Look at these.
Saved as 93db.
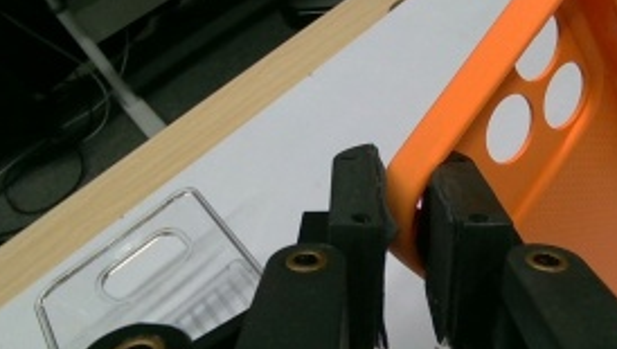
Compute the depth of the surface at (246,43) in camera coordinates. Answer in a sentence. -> Measured from the camera, the surface at (246,43) is 177 cm away.
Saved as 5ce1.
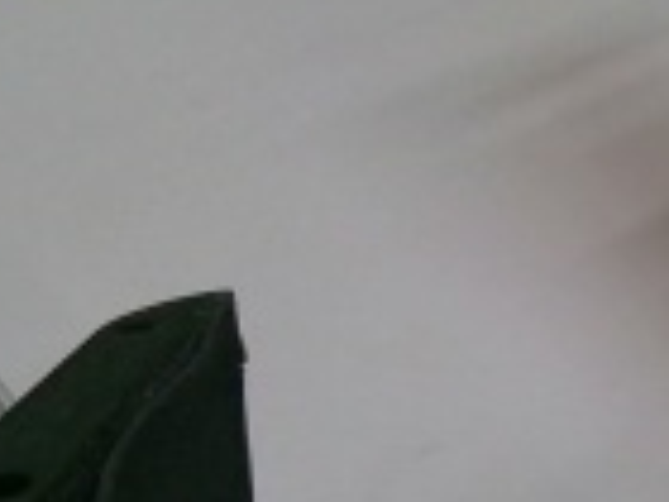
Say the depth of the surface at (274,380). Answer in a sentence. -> The surface at (274,380) is at a depth of 27 cm.
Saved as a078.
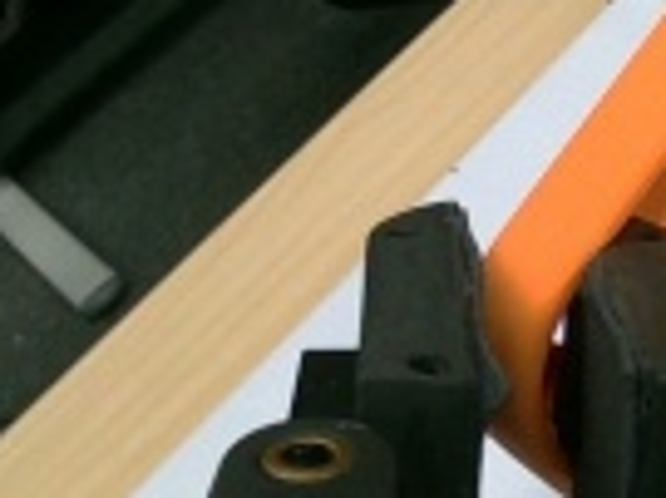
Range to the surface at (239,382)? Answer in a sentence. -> From where the picture was taken, the surface at (239,382) is about 41 cm away.
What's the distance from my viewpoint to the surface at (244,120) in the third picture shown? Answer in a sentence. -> The depth of the surface at (244,120) in the third picture shown is 159 cm.
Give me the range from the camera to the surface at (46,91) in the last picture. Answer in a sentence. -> The camera depth at the surface at (46,91) in the last picture is 187 cm.
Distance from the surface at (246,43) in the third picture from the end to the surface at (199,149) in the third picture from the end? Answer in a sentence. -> As the crow flies, the surface at (199,149) in the third picture from the end to the surface at (246,43) in the third picture from the end is 139 cm.
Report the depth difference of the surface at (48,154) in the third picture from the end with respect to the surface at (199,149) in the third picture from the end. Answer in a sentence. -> The surface at (48,154) in the third picture from the end is farther from the camera than the surface at (199,149) in the third picture from the end by 127 cm.
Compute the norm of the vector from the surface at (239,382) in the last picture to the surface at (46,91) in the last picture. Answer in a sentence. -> Taking depth into account, the surface at (239,382) in the last picture and the surface at (46,91) in the last picture are 155 cm apart.
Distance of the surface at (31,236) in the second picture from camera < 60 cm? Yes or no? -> Yes.
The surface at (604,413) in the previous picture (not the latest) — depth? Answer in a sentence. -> The distance from the camera to the surface at (604,413) in the previous picture (not the latest) comes out to 27 cm.
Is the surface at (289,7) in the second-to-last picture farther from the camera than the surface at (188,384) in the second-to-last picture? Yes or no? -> Yes.
